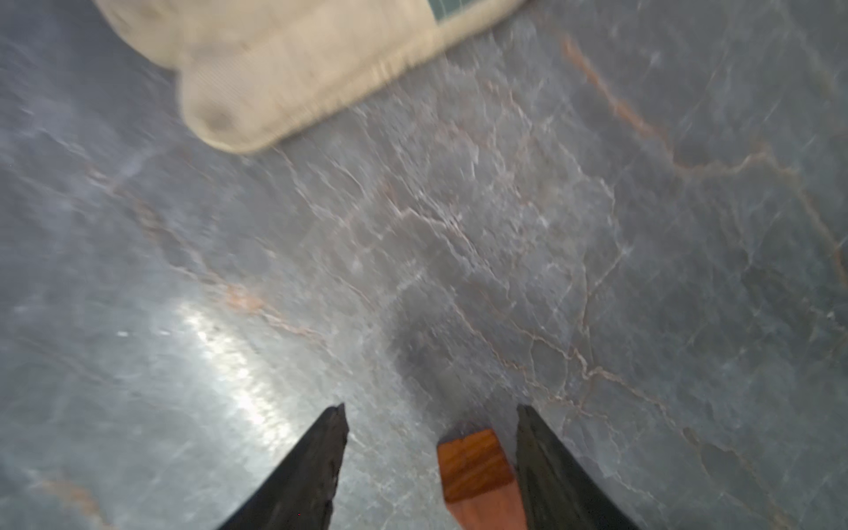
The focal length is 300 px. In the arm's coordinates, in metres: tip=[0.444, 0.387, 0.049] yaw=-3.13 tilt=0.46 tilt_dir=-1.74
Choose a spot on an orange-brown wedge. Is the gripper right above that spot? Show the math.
Orange-brown wedge: pixel (477, 473)
Spot straight below the gripper: (418, 385)
Gap right in the image ~ 0.022 m
Gap up in the image ~ -0.025 m
Image right, in the arm's axes = (cos(yaw), sin(yaw)) = (cos(-3.13), sin(-3.13)) = (-1.000, -0.012)
Image up, in the arm's axes = (-sin(yaw), cos(yaw)) = (0.012, -1.000)
Move = gap right * image right + gap up * image up = 0.022 * (-1.000, -0.012) + (-0.025) * (0.012, -1.000) = (-0.022, 0.025) m
Goal = tip + move = (0.444, 0.387) + (-0.022, 0.025) = (0.422, 0.412) m
Length of the move = sqrt((-0.022)**2 + 0.025**2) = 0.033 m
Lined up (within 0.02 m)? 0.033 >= 0.02, so no
